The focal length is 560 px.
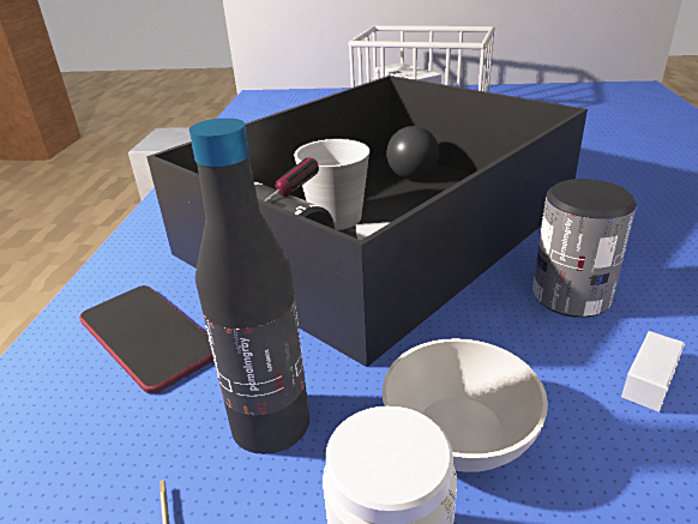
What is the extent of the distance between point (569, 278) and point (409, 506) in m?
0.307

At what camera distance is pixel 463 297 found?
551 mm

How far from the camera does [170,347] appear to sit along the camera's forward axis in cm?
49.7

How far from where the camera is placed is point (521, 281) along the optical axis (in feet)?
1.870

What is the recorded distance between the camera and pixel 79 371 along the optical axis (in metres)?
0.489

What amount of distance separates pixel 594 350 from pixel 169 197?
0.440 meters

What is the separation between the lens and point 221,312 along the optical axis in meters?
0.337

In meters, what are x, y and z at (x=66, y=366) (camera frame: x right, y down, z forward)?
(-0.248, 0.092, 0.495)

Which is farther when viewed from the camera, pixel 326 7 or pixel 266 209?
pixel 326 7

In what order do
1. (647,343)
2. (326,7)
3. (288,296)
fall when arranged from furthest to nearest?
(326,7) > (647,343) > (288,296)

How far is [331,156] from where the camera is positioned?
698 mm

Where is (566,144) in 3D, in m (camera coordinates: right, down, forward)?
(0.250, -0.135, 0.640)

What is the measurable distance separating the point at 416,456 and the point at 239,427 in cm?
16.2

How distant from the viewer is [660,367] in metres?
0.418

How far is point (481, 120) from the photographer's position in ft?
2.461

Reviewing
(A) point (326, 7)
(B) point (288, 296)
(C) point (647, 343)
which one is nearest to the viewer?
(B) point (288, 296)

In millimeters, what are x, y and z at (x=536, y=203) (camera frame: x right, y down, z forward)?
(213, -67, 632)

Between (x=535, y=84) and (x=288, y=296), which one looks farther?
(x=535, y=84)

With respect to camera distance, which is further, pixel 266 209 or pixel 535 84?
pixel 535 84

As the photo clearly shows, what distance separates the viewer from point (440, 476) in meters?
0.268

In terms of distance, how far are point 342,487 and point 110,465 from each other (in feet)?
0.714

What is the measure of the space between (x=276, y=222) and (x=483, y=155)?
0.403m

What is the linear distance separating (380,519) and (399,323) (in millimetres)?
241
